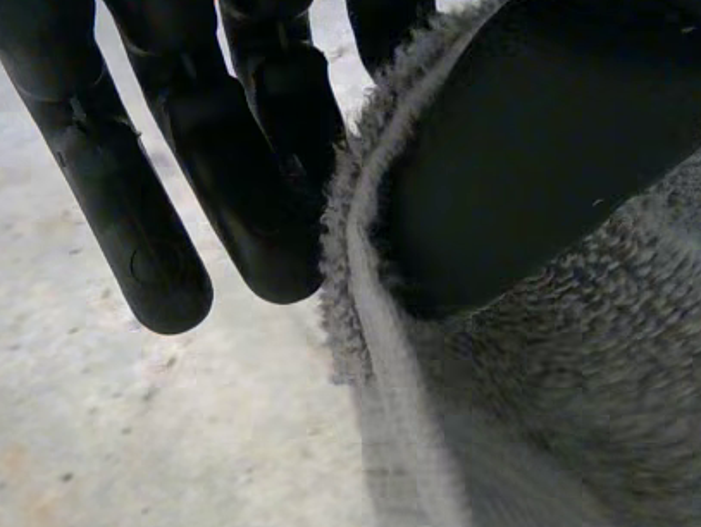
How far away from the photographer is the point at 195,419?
2.110 feet

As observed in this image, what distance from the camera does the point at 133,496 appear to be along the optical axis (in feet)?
1.98

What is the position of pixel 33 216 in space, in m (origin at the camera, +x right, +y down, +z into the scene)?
(-0.382, -0.056, 0.826)

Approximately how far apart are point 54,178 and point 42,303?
195mm

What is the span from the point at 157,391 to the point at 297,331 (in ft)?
0.49

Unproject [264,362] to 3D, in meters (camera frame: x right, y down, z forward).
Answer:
(-0.086, 0.100, 0.673)

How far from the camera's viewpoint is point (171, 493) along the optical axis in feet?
1.98

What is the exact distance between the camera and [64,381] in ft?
2.24

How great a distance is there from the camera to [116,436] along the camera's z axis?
64.0cm

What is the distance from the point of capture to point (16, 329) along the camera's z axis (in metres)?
0.72

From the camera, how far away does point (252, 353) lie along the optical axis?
0.68 meters

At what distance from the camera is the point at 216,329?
700mm

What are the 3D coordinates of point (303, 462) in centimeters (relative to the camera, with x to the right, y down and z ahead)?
(-4.2, 18.3, 61.0)

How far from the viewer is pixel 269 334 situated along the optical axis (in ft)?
2.27
